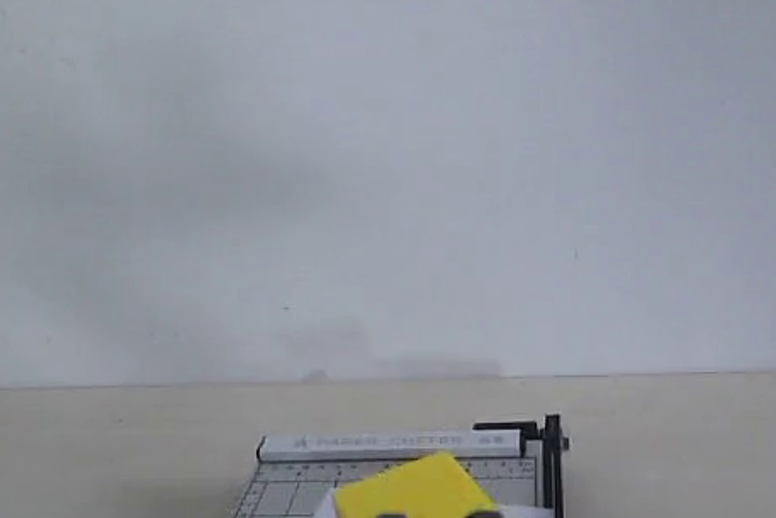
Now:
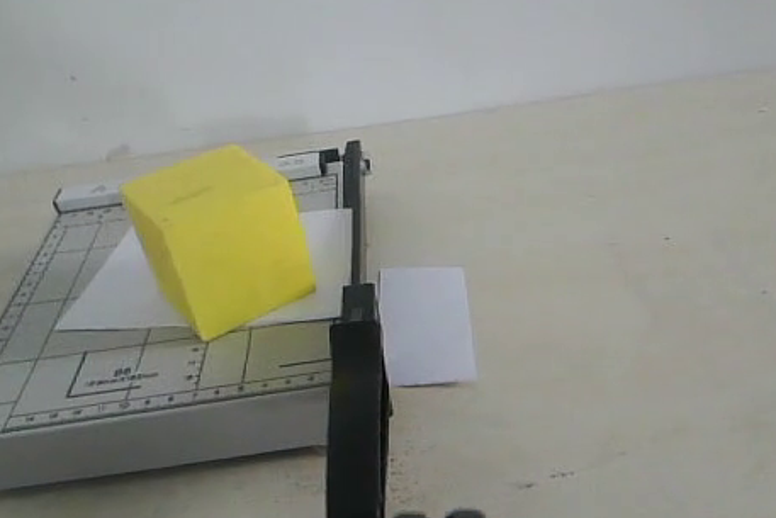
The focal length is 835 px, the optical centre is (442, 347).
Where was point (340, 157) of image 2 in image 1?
[539, 433]
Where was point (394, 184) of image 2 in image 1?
[590, 456]
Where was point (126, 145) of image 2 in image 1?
[324, 370]
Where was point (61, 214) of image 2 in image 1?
[262, 465]
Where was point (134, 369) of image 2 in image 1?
out of view
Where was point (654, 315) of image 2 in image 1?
out of view
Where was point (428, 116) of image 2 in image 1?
[626, 372]
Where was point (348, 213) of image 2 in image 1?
[550, 516]
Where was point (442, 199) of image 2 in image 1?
[642, 486]
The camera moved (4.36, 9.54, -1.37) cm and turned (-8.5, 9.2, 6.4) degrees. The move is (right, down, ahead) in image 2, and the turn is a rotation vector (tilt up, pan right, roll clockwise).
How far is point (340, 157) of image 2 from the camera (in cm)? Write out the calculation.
Match in image 1: (539, 433)
Lens distortion: small
Corrected for the turn = (539, 433) rotated by (8.5, -9.2, -6.4) degrees = (406, 305)
Shift in y = 305 - 157 = 148 px
Pixels from centre = 305 - 347 = -42 px
Depth = (focal length · move down - pixels from centre · move ahead) / shift = (835 · 9.54 - (-42) · (-1.37)) / 148 = (7965.9 - 57.54) / 148 = 7908.36 / 148 = 53.4 cm
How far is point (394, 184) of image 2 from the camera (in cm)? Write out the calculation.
Match in image 1: (590, 456)
Lens distortion: small
Corrected for the turn = (590, 456) rotated by (8.5, -9.2, -6.4) degrees = (458, 321)
Shift in y = 321 - 184 = 137 px
Pixels from centre = 321 - 347 = -26 px
Depth = (focal length · move down - pixels from centre · move ahead) / shift = (835 · 9.54 - (-26) · (-1.37)) / 137 = (7965.9 - 35.62) / 137 = 7930.28 / 137 = 57.9 cm
